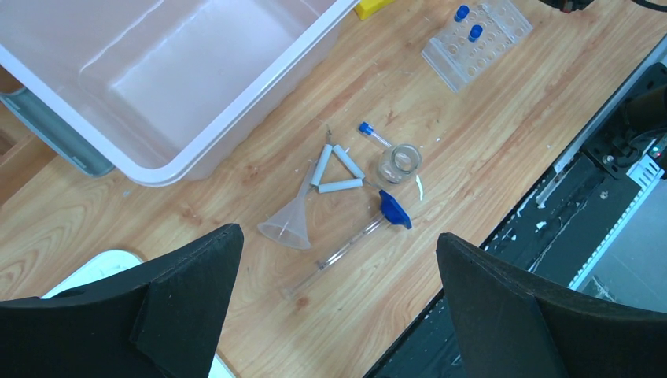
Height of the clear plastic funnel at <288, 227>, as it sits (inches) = 2
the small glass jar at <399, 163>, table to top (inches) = 3
